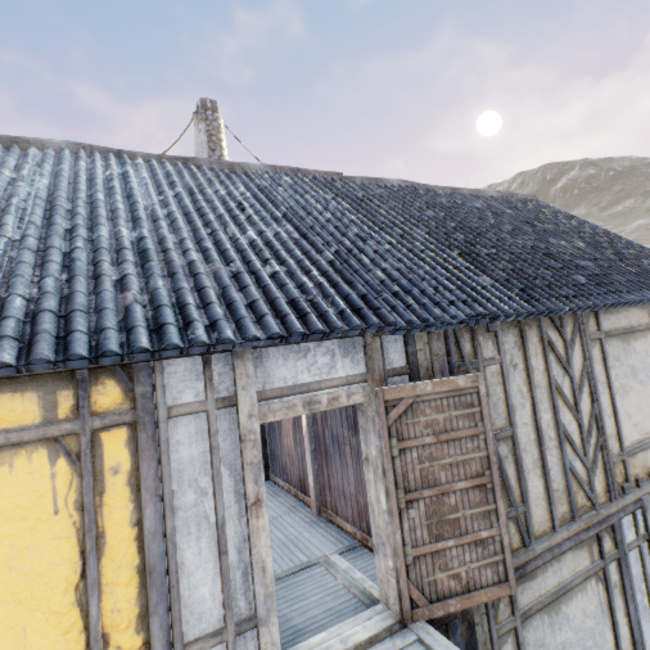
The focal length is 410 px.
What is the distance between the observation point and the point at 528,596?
5050 millimetres

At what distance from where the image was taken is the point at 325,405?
13.1ft

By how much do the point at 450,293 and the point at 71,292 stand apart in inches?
140

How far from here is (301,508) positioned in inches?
294

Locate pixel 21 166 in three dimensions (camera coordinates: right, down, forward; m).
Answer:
(-3.67, -1.93, 4.85)

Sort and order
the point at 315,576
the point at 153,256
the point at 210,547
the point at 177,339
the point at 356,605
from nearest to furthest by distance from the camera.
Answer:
the point at 177,339 < the point at 210,547 < the point at 153,256 < the point at 356,605 < the point at 315,576

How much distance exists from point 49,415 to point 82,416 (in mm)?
213

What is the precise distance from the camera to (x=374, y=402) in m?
4.21

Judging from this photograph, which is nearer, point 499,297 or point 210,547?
point 210,547

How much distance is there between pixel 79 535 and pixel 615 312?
7493mm

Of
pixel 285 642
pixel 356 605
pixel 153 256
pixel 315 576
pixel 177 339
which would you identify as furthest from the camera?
pixel 315 576

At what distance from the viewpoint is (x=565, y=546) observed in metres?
5.37

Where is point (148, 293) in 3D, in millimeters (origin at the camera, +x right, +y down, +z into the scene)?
(-1415, -264, 3294)

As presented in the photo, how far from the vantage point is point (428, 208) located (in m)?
7.38

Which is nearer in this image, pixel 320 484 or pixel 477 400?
pixel 477 400

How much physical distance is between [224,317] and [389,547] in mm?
2818

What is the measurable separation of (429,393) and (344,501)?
2917mm

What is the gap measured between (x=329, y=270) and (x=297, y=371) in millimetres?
1100

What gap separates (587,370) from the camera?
6003mm

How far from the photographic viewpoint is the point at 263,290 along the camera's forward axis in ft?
12.1

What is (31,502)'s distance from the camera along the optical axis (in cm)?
292

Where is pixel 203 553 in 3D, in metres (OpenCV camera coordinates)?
(-0.96, 1.79, 3.42)

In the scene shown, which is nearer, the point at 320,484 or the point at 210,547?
the point at 210,547
